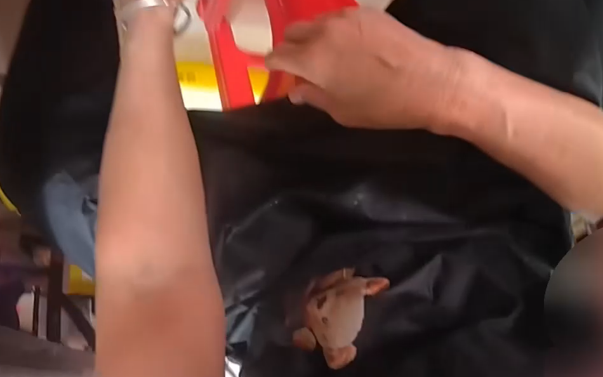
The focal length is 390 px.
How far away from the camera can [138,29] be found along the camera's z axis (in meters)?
0.260

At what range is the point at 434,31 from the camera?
9.12 inches

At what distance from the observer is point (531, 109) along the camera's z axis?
0.645 ft

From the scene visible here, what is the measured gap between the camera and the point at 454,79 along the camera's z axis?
202mm

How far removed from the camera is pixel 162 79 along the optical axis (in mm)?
266

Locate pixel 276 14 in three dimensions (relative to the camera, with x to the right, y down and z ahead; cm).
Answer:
(-2.6, -19.8, 41.4)

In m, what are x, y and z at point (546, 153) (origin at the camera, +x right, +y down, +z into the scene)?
(0.150, -0.017, 0.203)

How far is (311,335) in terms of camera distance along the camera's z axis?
9.62 inches

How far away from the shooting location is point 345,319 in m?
0.223

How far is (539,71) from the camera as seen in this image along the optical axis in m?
0.203

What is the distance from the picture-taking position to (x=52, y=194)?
25.6cm

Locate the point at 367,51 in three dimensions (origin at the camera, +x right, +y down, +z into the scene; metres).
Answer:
(0.039, -0.078, 0.213)
